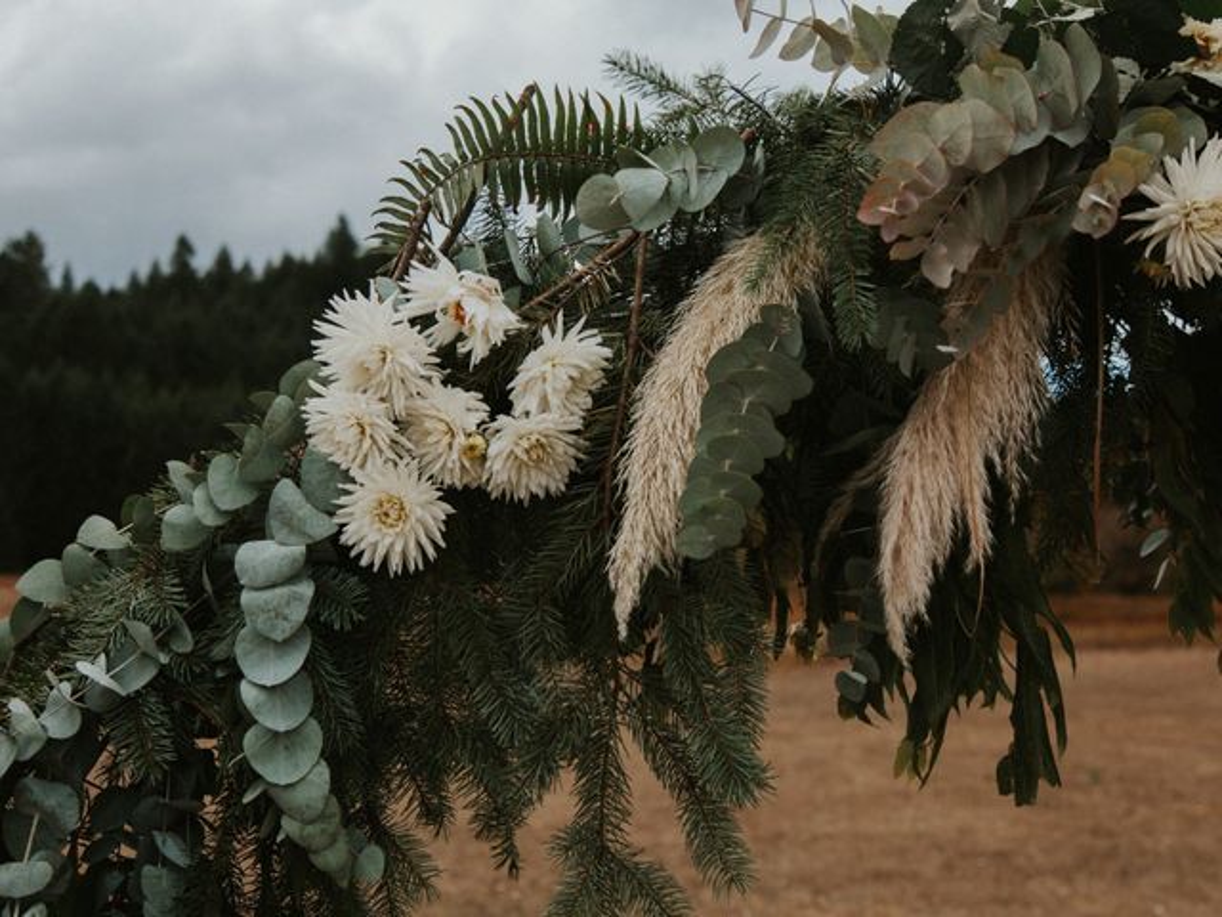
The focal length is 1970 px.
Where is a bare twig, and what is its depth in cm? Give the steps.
Pixel: (1100, 404)
Edge pixels: (1096, 243), (1096, 575)
Size in pixels = 575 - 243 = 332 px
Physical size ~ 25.3 cm
Depth = focal length * physical size / size in pixels = 1970 * 25.3 / 332 = 150.1 cm
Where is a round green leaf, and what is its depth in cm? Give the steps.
Pixel: (743, 430)
Edge pixels: (701, 426), (783, 438)
Size in pixels = sqrt((783 - 701)**2 + (438 - 426)**2) = 83 px
Physical size ~ 5.9 cm
Depth = focal length * physical size / size in pixels = 1970 * 5.9 / 83 = 140.0 cm
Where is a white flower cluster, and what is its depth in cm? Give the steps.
Pixel: (438, 417)
Edge pixels: (338, 501), (579, 321)
Size in pixels = sqrt((579 - 338)**2 + (501 - 321)**2) = 301 px
Physical size ~ 23.2 cm
Depth = focal length * physical size / size in pixels = 1970 * 23.2 / 301 = 151.8 cm
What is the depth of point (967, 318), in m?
1.43
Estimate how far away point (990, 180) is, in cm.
140.2
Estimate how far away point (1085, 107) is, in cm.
142.1
